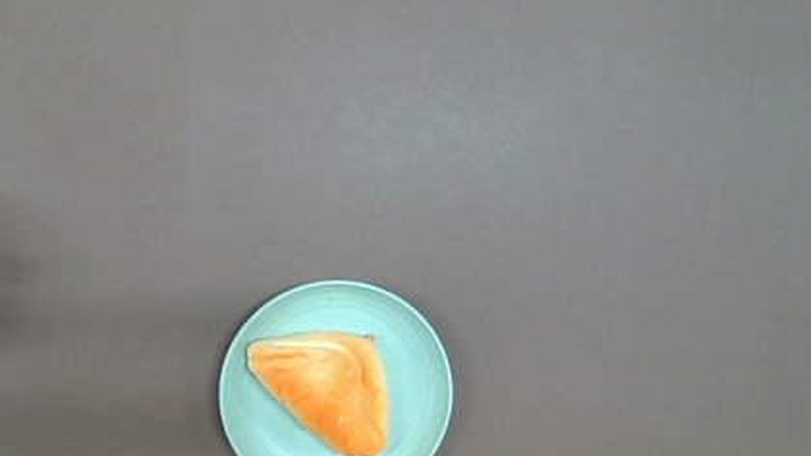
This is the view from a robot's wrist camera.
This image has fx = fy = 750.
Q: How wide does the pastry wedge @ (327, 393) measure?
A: 101 mm
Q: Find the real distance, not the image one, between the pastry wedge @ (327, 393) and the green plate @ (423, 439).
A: 103 mm
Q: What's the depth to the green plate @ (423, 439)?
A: 655 mm
